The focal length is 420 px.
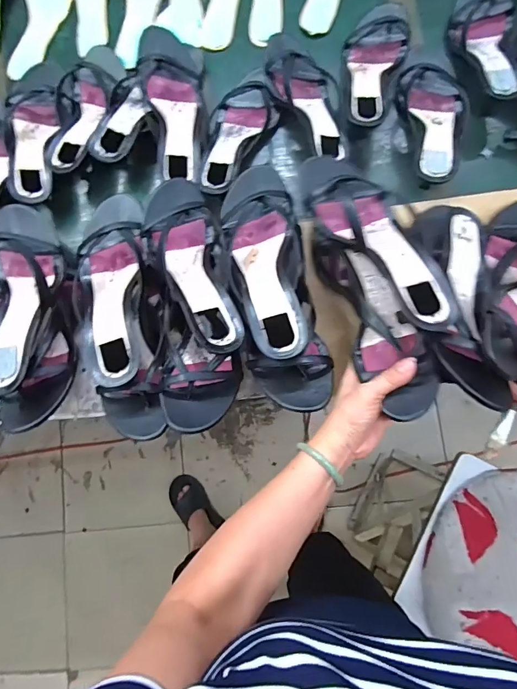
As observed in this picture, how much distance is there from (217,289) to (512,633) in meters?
0.68

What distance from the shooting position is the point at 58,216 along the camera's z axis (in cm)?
66.8

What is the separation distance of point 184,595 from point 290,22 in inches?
31.67

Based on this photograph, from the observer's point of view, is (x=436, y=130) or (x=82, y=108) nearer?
(x=436, y=130)

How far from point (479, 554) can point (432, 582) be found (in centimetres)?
8.6

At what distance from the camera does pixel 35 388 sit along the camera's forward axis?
1.691 ft

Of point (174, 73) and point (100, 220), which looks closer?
point (100, 220)

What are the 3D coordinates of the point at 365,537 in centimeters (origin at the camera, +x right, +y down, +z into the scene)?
(30.8, 55.8, 121.9)

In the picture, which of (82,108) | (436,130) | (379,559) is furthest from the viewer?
(379,559)

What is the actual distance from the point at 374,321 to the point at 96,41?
669 millimetres

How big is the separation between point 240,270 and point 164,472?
986 millimetres

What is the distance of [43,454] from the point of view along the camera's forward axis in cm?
136.0

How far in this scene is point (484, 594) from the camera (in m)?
0.66

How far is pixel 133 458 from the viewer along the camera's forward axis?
52.78 inches

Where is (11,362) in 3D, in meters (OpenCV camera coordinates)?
(-0.278, 0.020, 0.473)

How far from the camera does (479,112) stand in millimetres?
624

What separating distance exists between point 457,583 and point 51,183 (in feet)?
2.86

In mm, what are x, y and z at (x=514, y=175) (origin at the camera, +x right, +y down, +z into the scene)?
(386, -255, 650)

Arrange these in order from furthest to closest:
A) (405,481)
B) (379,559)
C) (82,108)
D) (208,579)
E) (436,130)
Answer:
(405,481) → (379,559) → (82,108) → (436,130) → (208,579)

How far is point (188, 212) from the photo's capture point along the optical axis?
539 mm

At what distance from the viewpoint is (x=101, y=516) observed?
1315 millimetres

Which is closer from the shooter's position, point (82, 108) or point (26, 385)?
point (26, 385)

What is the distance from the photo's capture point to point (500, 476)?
688 mm
